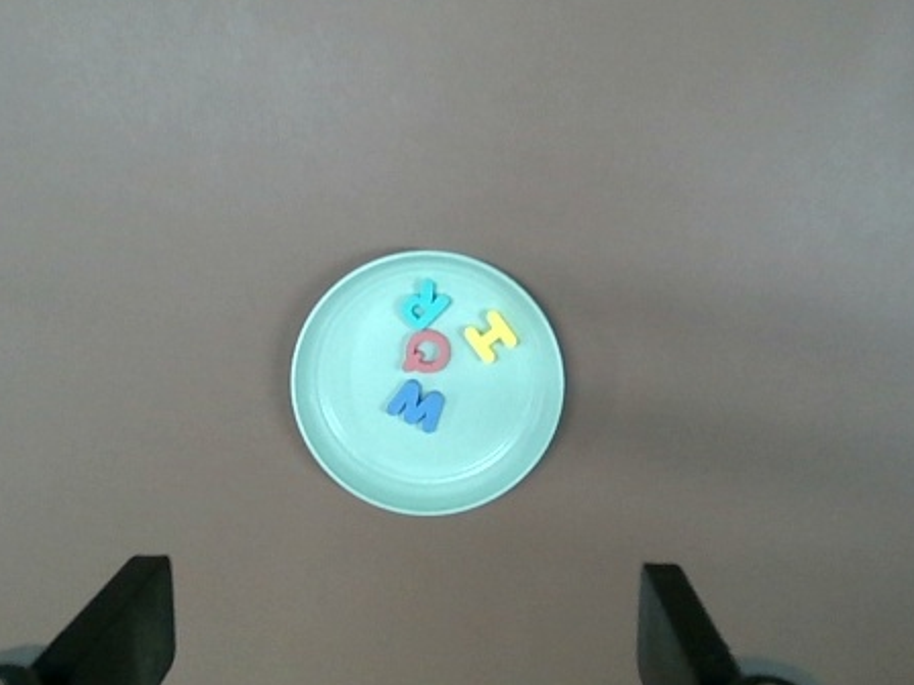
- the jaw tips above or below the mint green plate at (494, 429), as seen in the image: Below.
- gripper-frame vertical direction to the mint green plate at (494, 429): Down.
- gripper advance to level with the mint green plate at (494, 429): 43.6 centimetres.
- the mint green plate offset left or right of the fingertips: Right by 3.8 centimetres.
